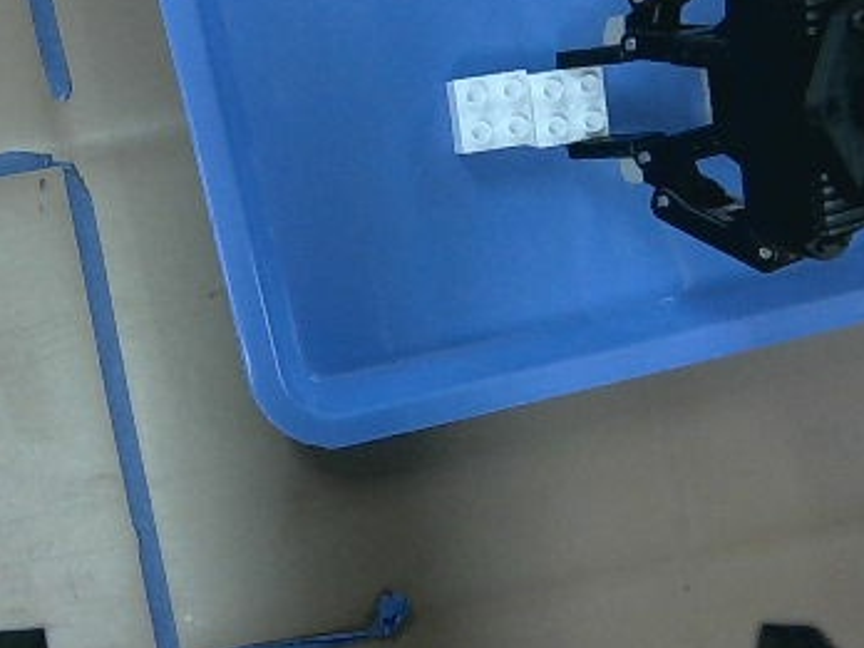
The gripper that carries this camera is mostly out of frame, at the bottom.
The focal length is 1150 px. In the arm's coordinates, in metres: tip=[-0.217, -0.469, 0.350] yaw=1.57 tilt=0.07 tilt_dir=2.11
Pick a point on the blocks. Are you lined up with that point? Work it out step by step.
Blocks: pixel (527, 110)
Where the gripper would land: (297, 300)
Error right in the picture ≈ 0.100 m
Error up in the picture ≈ 0.083 m
Picture right, in the arm's axes = (cos(yaw), sin(yaw)) = (cos(1.57), sin(1.57)) = (0.001, 1.000)
Picture up, in the arm's axes = (-sin(yaw), cos(yaw)) = (-1.000, 0.001)
Move = error right × picture right + error up × picture up = 0.100 × (0.001, 1.000) + 0.083 × (-1.000, 0.001) = (-0.083, 0.100) m
Target = tip + move = (-0.217, -0.469) + (-0.083, 0.100) = (-0.300, -0.369) m
Distance to move = √((-0.083)² + 0.100²) = 0.130 m
Lined up (within 0.02 m)? 0.130 ≥ 0.02, so no
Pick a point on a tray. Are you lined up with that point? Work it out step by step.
Tray: pixel (512, 393)
Where the gripper would land: (297, 300)
Error right in the picture ≈ 0.092 m
Error up in the picture ≈ -0.039 m
Picture right, in the arm's axes = (cos(yaw), sin(yaw)) = (cos(1.57), sin(1.57)) = (0.001, 1.000)
Picture up, in the arm's axes = (-sin(yaw), cos(yaw)) = (-1.000, 0.001)
Move = error right × picture right + error up × picture up = 0.092 × (0.001, 1.000) + (-0.039) × (-1.000, 0.001) = (0.039, 0.092) m
Target = tip + move = (-0.217, -0.469) + (0.039, 0.092) = (-0.178, -0.377) m
Distance to move = √(0.039² + 0.092²) = 0.100 m
Lined up (within 0.02 m)? 0.100 ≥ 0.02, so no
